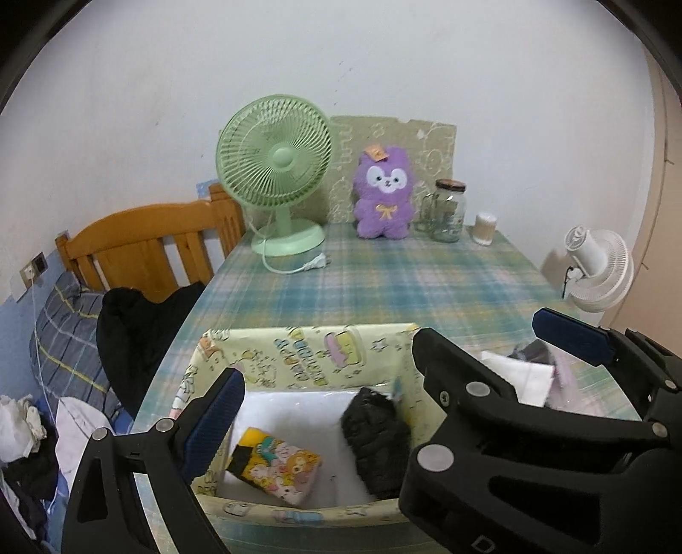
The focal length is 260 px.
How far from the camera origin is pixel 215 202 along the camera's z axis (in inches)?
23.04

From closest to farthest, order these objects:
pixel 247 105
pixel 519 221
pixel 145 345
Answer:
1. pixel 247 105
2. pixel 145 345
3. pixel 519 221

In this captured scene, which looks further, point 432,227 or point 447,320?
point 432,227

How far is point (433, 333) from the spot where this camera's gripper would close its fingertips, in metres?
0.05

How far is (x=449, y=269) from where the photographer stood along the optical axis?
0.48 m

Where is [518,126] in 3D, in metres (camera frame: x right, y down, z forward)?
(0.476, -0.470, 0.481)

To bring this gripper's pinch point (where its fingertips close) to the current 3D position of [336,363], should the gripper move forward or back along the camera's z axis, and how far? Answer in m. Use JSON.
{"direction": "forward", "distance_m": 0.106}

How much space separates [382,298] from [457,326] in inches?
4.98

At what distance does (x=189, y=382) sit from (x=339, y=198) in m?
0.57

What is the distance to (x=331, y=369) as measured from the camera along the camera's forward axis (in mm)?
241

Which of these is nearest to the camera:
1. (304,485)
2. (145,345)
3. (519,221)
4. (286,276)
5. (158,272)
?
(304,485)

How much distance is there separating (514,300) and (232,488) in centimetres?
49.3

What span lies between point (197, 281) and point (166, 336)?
20.7 centimetres

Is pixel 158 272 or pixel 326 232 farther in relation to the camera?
pixel 158 272

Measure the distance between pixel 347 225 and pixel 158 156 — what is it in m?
0.58

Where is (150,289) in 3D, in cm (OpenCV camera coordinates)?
(-69.2, -3.2, 75.3)

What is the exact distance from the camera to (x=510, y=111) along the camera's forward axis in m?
0.46

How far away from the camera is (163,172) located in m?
0.55

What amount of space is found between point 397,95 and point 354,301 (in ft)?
1.64

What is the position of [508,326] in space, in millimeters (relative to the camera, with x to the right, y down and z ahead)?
(255, 44, 349)

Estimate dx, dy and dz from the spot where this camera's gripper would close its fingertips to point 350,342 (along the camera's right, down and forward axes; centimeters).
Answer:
(0.6, 0.3, 9.4)

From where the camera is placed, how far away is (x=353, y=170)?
1.942 ft

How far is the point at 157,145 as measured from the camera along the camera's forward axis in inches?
19.44

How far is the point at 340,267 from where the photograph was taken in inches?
19.31

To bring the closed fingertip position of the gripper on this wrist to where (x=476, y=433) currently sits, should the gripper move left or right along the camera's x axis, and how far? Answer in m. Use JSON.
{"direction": "right", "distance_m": 0.033}

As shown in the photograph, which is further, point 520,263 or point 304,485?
point 520,263

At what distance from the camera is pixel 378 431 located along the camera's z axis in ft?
0.65
